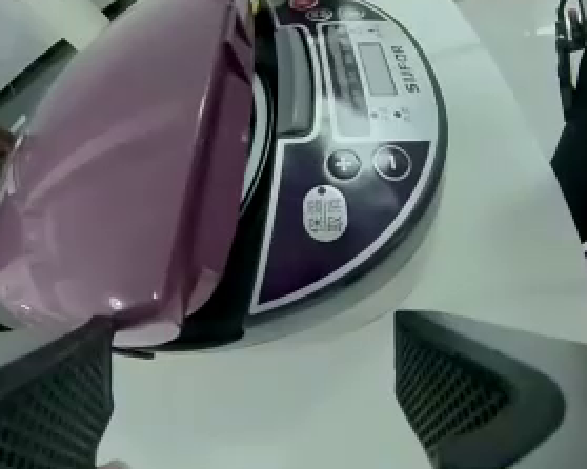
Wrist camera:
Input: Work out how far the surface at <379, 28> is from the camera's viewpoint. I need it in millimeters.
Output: 155 mm
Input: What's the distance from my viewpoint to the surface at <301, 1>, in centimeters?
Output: 17.3 cm
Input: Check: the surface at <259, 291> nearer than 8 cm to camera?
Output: no
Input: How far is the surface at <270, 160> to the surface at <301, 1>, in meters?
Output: 0.129 m
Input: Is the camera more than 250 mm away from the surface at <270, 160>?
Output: no
